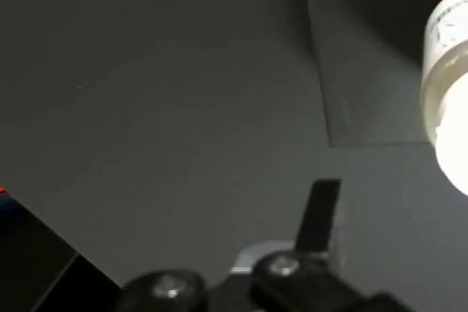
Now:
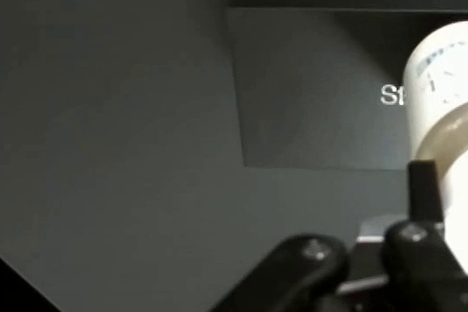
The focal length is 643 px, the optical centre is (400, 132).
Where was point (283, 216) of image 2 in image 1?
[357, 204]
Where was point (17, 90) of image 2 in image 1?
[105, 103]
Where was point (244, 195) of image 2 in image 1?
hidden
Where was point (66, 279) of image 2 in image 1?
hidden
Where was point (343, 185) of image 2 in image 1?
[413, 170]
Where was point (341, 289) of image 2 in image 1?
on the gripper
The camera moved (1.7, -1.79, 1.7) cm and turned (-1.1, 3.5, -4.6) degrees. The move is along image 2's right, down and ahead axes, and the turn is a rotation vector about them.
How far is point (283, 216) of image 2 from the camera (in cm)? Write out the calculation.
In image 1: (357, 204)
Lens distortion: small
Corrected for the turn = (357, 204) rotated by (1.1, -3.5, 4.6) degrees = (312, 187)
Shift in x = 312 - 283 = 29 px
Pixels from centre = 312 - 400 = -88 px
Depth = (focal length * move right - pixels from centre * move ahead) / shift = (643 * 1.7 - (-88) * 1.7) / 29 = (1093.1 - (-149.6)) / 29 = 1242.7 / 29 = 42.9 cm
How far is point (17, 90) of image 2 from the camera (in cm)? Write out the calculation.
In image 1: (105, 103)
Lens distortion: small
Corrected for the turn = (105, 103) rotated by (1.1, -3.5, 4.6) degrees = (60, 64)
Shift in x = 60 - 17 = 43 px
Pixels from centre = 60 - 400 = -340 px
Depth = (focal length * move right - pixels from centre * move ahead) / shift = (643 * 1.7 - (-340) * 1.7) / 43 = (1093.1 - (-578)) / 43 = 1671.1 / 43 = 38.9 cm
